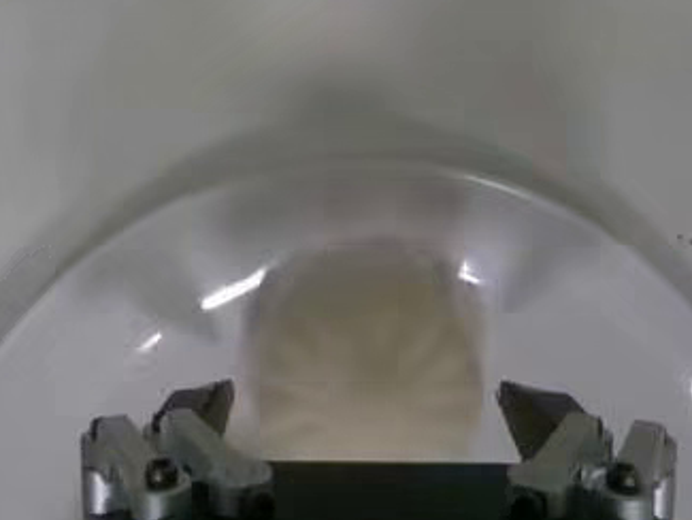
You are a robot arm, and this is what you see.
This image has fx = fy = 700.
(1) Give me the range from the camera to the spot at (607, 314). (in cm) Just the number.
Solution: 26.2
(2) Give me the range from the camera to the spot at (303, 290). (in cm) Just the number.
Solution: 24.8
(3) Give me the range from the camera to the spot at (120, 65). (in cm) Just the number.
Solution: 25.1
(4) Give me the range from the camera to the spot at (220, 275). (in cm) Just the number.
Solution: 24.1
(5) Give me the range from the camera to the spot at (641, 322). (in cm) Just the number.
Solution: 26.3
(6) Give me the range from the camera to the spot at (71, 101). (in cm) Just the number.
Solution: 24.9
